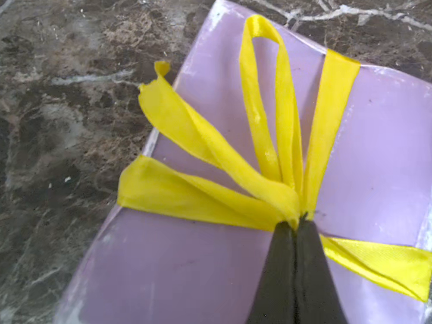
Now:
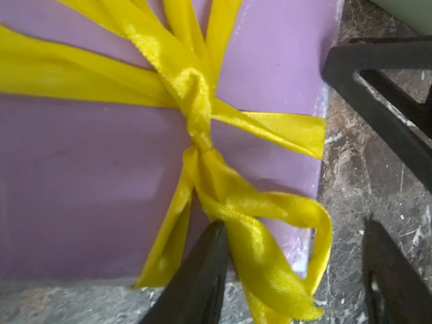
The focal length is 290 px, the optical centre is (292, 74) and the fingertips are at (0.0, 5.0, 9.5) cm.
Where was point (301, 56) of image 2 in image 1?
[403, 177]
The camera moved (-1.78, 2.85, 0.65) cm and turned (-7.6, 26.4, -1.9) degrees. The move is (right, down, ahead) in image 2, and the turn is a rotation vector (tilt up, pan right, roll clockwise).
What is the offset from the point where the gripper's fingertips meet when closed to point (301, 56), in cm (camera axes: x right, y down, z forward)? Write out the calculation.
In image 1: (403, 177)
Lens distortion: small, but non-square pixels can throw off triangulation
Estimated depth ≈ 13.1 cm
Right of the camera = (x - centre x) * depth / focal length = (301 - 292) * 13.1 / 290 = 0.4 cm
Down from the camera = (y - centre y) * depth / focal length = (56 - 74) * 13.1 / 290 = -0.8 cm
From the fingertips = (right, down, depth) - fingertips = (0.4, -0.8, 13.1) - (0.0, 5.0, 9.5) = (0.4, -5.8, 3.6) cm
Would the fingertips close on that exact spot? no
